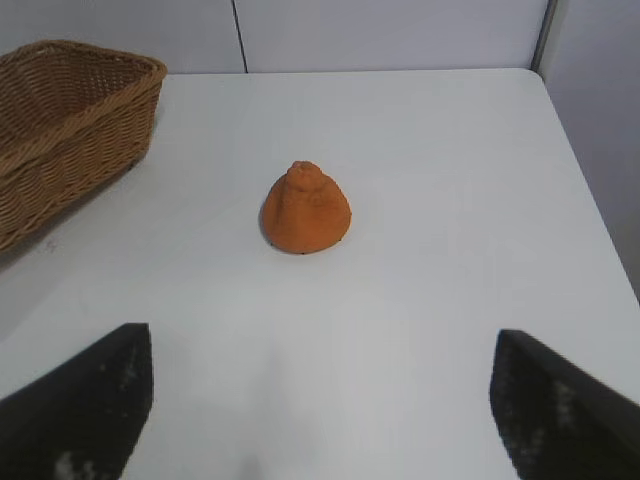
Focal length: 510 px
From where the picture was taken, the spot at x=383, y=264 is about 0.457 m away.
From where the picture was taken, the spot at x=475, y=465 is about 0.335 m away.
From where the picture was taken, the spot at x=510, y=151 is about 0.567 m away.
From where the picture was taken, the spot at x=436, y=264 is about 0.454 m away.
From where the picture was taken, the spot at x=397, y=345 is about 0.398 m away.
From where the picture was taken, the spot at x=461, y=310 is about 0.418 m away.
